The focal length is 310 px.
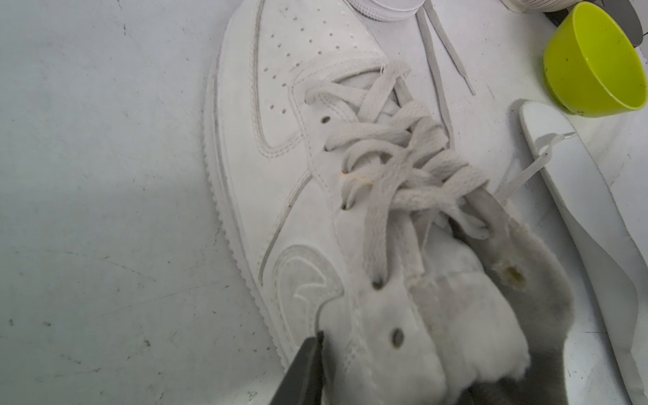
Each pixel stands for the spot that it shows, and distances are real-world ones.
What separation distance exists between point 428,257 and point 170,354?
121 millimetres

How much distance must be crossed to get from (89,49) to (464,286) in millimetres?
192

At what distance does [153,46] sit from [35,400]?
0.149m

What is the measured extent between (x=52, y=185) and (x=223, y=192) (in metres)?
0.068

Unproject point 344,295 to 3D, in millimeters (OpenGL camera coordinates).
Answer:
(6, -23, -84)

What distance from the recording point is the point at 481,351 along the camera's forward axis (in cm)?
7.2

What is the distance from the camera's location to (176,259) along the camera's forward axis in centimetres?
15.3

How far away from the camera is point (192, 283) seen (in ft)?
0.501

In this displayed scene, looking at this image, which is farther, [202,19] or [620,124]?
[620,124]

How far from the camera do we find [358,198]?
0.090 m

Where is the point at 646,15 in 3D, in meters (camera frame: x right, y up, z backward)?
(0.552, 0.299, -0.443)

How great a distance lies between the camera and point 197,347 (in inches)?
5.84

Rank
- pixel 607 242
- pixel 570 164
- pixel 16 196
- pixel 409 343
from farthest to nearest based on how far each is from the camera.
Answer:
pixel 570 164
pixel 607 242
pixel 16 196
pixel 409 343

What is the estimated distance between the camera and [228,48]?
149 millimetres

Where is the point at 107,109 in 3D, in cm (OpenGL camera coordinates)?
(-10.1, 4.2, -15.6)

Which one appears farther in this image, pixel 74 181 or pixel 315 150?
pixel 74 181

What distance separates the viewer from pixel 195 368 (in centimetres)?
14.7

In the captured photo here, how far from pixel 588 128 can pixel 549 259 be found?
0.321 metres

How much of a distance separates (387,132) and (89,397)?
0.479 feet

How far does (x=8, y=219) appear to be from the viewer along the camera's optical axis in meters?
0.137

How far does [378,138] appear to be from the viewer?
103 millimetres

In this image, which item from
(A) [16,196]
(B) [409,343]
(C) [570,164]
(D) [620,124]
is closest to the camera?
(B) [409,343]
